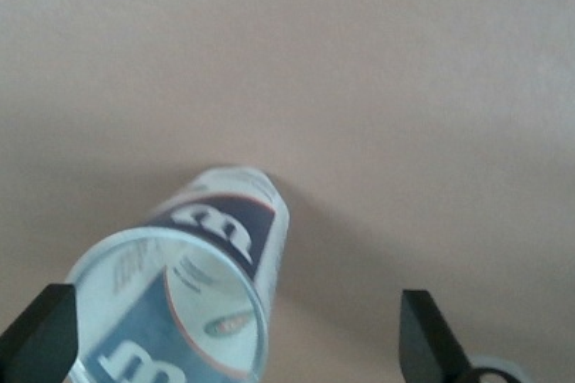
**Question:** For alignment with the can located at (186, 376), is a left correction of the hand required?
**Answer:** Yes.

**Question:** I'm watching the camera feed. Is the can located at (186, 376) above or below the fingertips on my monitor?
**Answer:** In the image, the can located at (186, 376) is below the fingertips.

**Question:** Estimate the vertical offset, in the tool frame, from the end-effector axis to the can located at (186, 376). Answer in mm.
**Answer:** Move the gripper 48 millimetres down.

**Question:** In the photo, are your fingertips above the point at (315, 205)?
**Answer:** No.

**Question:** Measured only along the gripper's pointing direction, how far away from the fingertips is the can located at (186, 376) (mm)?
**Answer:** Estimated 50 millimetres.

